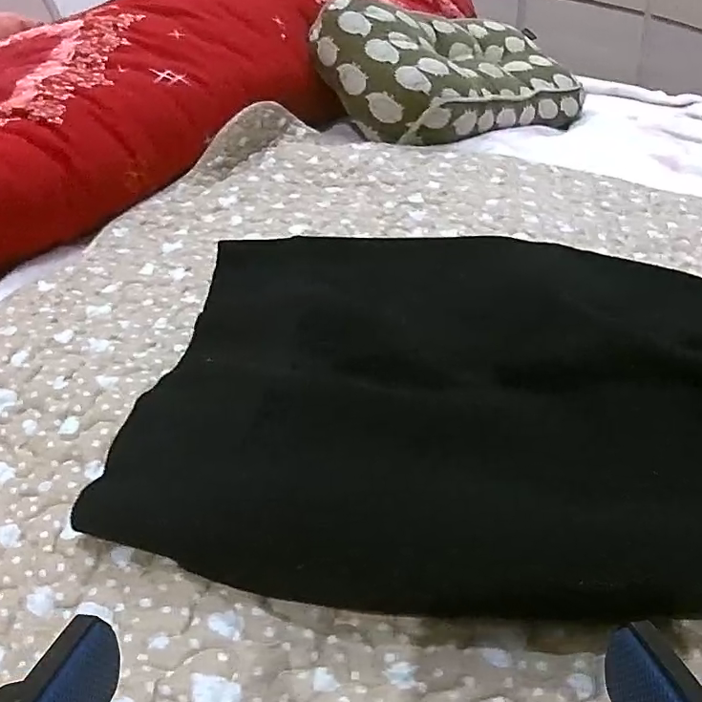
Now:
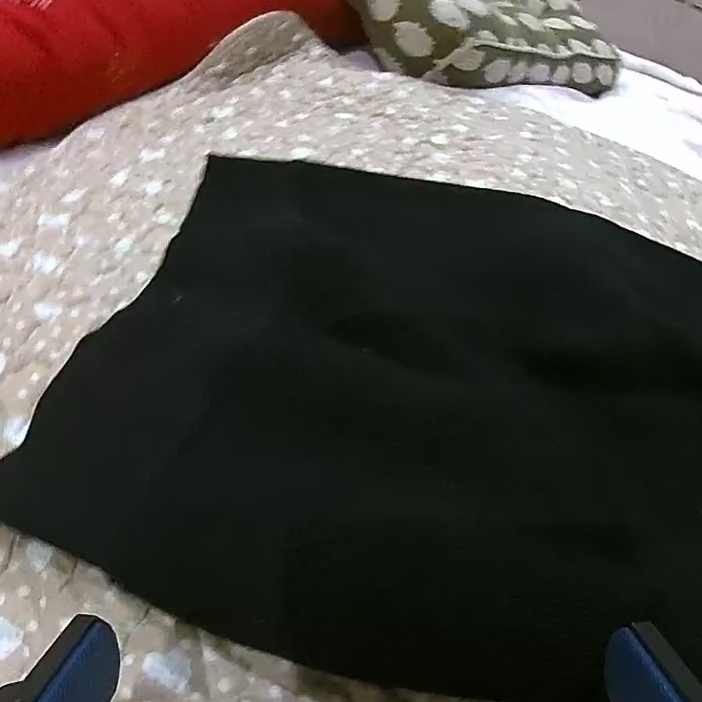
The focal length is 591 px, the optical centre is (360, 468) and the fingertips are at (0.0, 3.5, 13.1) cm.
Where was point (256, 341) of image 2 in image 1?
[279, 386]
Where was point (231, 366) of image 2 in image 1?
[253, 405]
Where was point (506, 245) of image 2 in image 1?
[480, 282]
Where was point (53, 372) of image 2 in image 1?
[118, 425]
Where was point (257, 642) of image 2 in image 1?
[292, 594]
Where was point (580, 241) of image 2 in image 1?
[543, 268]
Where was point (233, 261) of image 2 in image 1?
[251, 325]
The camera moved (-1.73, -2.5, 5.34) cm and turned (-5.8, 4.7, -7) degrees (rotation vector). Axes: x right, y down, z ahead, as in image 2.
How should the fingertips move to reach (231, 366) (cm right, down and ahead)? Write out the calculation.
In image 1: (253, 405)
Lens distortion: small
Without the rotation = (253, 405) rotated by (5.8, -4.7, 7) degrees = (212, 326)
Parallax in y = 326 - 366 = -40 px
Pixels from centre = 326 - 468 = -142 px
Depth = (focal length * move down - pixels from centre * move ahead) / parallax = (591 * (-2.5) - (-142) * 5.34) / (-40) = (-1477.5 - (-758.28)) / (-40) = -719.22 / (-40) = 18.0 cm
Right of the camera ≈ -4.1 cm
Down from the camera ≈ -3.2 cm
Offset = (right, down, depth) - fingertips = (-4.1, -3.2, 18.0) - (0.0, 3.5, 13.1) = (-4.1, -6.7, 4.9) cm
If I closed now, would that point be between the fingertips? no
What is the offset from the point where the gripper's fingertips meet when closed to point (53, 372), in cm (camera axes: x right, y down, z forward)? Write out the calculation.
In image 1: (118, 425)
Lens distortion: too large to triangulate
Depth by eye ≈ 19.1 cm
Right of the camera ≈ -11.1 cm
Down from the camera ≈ -3.5 cm
Offset = (right, down, depth) - fingertips = (-11.1, -3.5, 19.1) - (0.0, 3.5, 13.1) = (-11.1, -7.0, 6.0) cm
If I closed now, would that point be between the fingertips? no
